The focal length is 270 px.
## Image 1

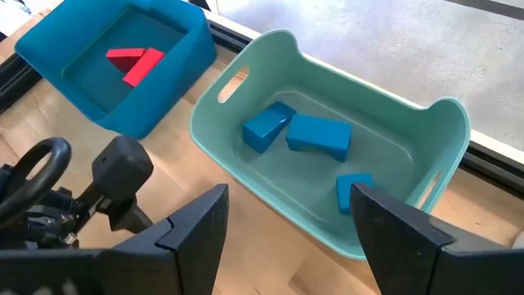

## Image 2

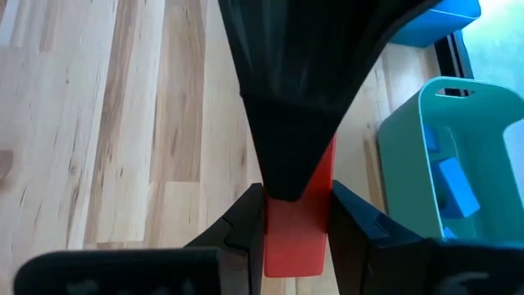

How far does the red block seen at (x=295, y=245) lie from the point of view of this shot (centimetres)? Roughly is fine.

9

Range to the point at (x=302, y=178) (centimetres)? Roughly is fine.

8

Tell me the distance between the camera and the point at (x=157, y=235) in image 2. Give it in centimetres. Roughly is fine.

22

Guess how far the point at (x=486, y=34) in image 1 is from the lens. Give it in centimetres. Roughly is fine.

126

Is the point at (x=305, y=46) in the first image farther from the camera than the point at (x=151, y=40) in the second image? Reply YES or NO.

YES

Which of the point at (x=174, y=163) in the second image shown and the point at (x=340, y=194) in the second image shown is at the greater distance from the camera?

point at (x=174, y=163) in the second image shown

